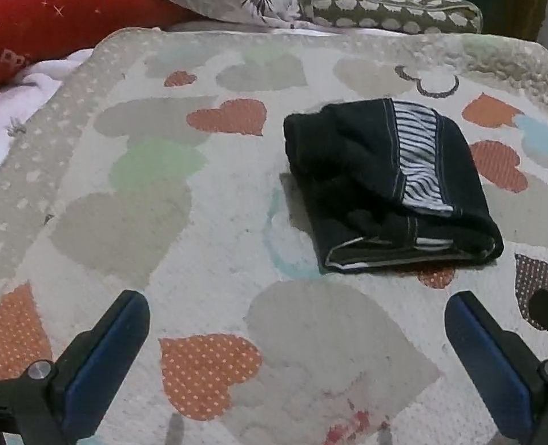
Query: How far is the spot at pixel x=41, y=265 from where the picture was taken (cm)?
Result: 22.7 centimetres
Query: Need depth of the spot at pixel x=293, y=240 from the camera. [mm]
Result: 256 millimetres
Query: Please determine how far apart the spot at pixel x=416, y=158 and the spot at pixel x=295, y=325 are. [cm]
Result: 15.3 centimetres
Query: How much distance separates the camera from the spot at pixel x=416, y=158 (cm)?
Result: 25.0 centimetres
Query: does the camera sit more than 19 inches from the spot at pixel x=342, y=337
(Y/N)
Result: N
